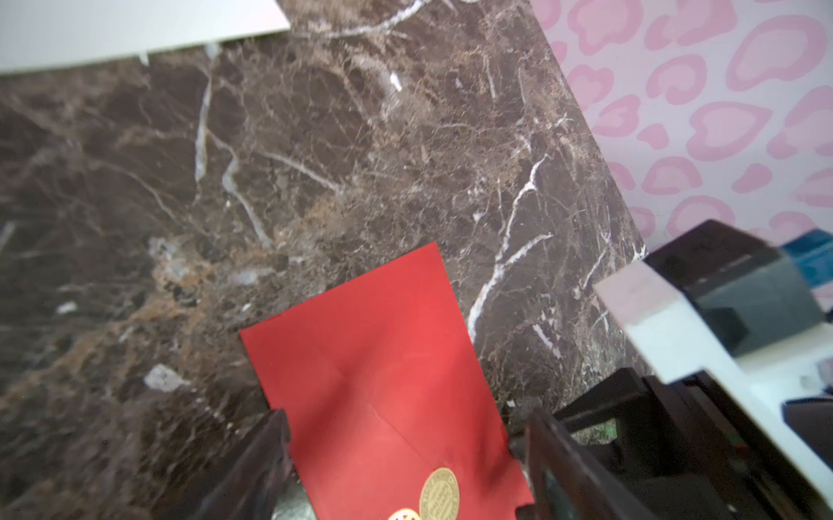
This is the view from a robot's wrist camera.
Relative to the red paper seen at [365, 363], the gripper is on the right.
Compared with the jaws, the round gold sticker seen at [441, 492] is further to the right in the image.
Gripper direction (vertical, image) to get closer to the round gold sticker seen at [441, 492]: down.
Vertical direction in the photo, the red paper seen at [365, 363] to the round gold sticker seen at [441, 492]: down.
